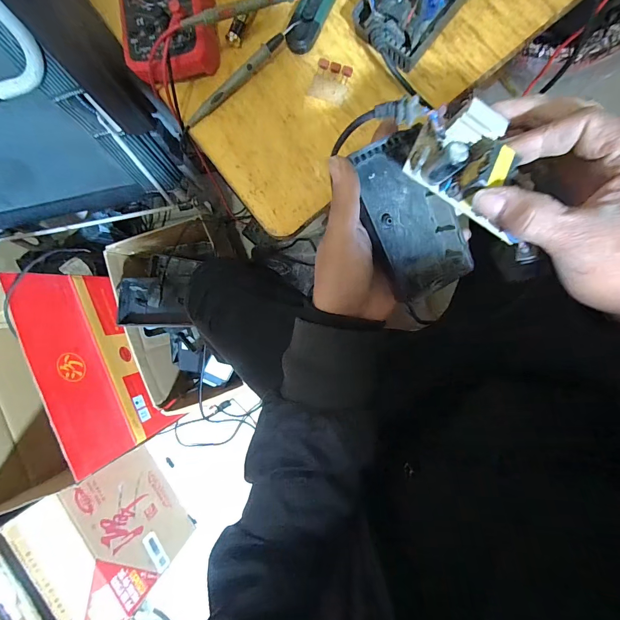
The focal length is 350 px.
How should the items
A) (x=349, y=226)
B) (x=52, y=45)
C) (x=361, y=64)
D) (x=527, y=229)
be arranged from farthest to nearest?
(x=52, y=45) > (x=361, y=64) > (x=349, y=226) > (x=527, y=229)

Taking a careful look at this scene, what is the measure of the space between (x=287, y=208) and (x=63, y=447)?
0.538 meters

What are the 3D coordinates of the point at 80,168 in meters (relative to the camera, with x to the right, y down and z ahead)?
(-0.419, -0.259, 0.634)

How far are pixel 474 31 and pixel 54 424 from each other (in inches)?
30.32

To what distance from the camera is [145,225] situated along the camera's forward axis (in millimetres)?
942

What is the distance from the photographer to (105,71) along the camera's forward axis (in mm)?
426

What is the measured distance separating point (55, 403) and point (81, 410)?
4.8cm

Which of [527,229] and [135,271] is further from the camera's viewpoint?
[135,271]

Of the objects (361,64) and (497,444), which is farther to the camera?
(361,64)

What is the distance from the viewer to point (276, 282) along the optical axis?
0.512 m

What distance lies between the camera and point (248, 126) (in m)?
0.363

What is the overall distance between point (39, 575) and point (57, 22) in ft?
3.126

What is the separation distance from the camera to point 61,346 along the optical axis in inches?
25.15

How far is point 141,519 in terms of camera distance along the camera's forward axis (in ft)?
2.860

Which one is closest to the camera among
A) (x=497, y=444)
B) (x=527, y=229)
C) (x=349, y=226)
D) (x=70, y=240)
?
(x=527, y=229)

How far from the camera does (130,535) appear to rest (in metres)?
0.816

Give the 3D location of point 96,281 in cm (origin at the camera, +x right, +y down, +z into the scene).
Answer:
(-48.5, -6.4, 78.8)

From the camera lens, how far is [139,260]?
87.9cm

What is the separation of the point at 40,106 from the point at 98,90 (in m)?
0.109

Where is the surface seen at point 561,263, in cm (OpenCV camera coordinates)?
(14.8, -2.7, 20.5)

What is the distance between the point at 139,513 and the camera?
2.861 ft

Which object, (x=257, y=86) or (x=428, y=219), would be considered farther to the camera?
(x=257, y=86)

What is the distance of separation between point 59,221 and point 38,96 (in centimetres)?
65.3
